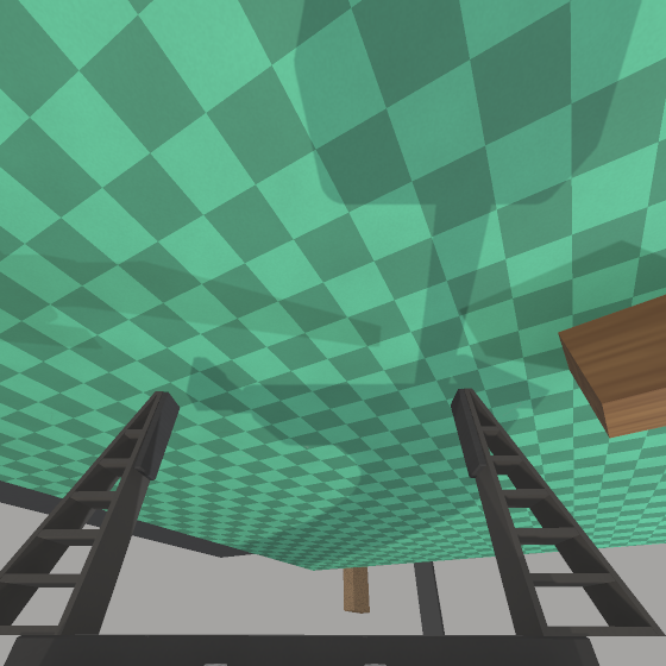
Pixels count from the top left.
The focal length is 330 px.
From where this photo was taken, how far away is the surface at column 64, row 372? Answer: 15.9 cm
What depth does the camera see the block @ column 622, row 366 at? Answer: 11.6 cm
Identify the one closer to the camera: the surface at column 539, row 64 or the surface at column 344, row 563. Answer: The surface at column 539, row 64
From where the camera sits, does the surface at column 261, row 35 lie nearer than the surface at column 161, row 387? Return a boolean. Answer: True
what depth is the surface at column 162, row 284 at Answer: 12.0 cm
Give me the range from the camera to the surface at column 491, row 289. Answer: 12.0 cm
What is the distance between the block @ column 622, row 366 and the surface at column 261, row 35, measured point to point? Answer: 14.5 cm
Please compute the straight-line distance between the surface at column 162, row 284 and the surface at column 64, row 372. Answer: 8.6 cm
